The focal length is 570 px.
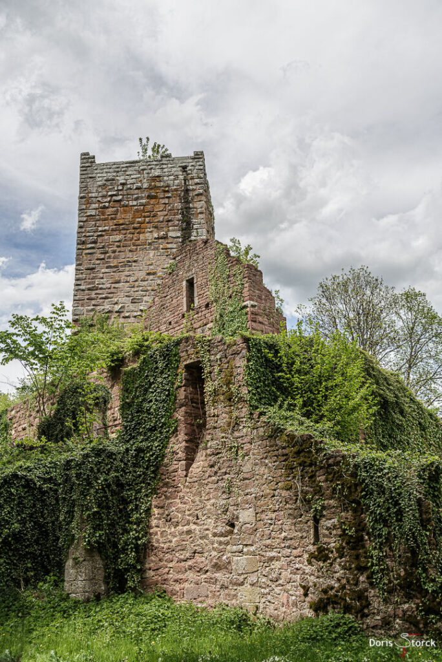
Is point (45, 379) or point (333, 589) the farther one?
point (45, 379)

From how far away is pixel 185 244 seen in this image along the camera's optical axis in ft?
51.5

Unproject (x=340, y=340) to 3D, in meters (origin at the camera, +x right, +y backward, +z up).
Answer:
(2.37, -11.23, -0.19)

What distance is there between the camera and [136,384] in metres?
12.1

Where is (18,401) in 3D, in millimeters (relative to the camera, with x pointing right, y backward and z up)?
(-6503, -18250, -2271)

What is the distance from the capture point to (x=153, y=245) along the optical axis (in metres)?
17.5

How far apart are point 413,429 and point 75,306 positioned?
1025 cm

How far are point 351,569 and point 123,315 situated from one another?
11.2 m

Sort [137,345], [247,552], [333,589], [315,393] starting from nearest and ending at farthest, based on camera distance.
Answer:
[333,589] → [247,552] → [315,393] → [137,345]

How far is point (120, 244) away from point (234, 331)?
22.0 feet

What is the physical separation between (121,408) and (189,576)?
13.6 feet

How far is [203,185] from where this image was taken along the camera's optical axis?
17938 mm

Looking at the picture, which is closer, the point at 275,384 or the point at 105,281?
the point at 275,384

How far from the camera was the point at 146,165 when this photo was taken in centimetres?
1861

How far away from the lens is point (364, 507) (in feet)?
24.0

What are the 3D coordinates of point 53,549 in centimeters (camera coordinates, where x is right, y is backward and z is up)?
(-307, -1044, -400)

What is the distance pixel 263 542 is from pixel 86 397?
6.28 meters

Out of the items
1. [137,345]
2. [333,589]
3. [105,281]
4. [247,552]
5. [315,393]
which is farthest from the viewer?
[105,281]

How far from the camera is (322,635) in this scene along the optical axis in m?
6.93

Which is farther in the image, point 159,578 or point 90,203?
point 90,203

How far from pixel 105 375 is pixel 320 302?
39.8ft

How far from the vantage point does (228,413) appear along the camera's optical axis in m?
9.88

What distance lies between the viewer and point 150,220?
58.6ft
